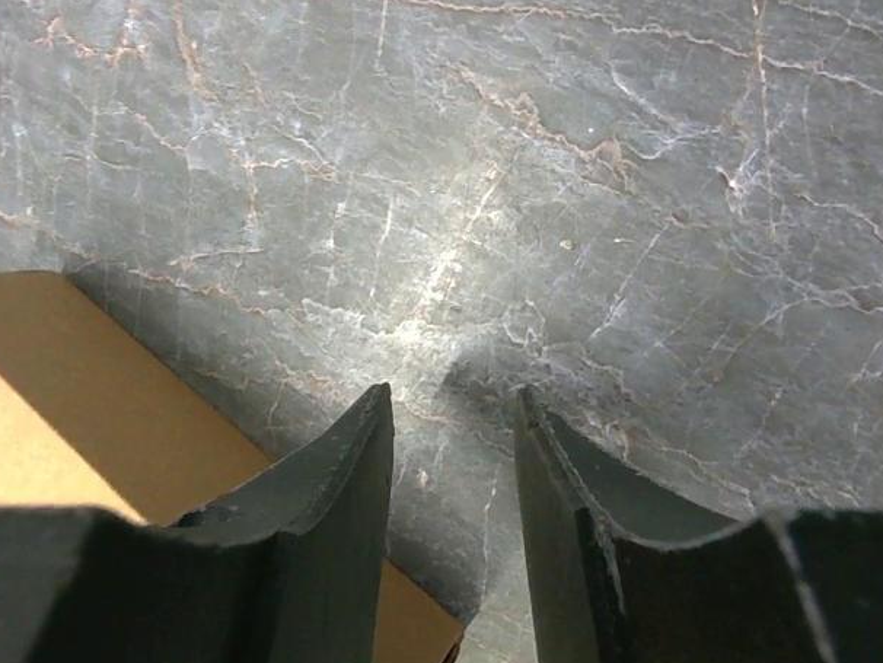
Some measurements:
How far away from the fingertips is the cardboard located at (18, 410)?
~10.8 centimeters

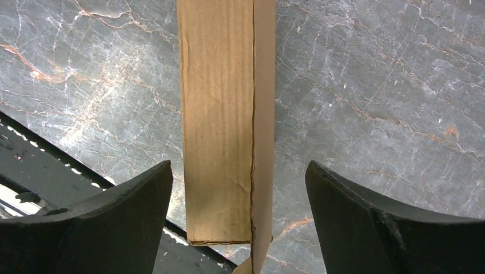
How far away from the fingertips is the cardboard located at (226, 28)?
~7.8 centimeters

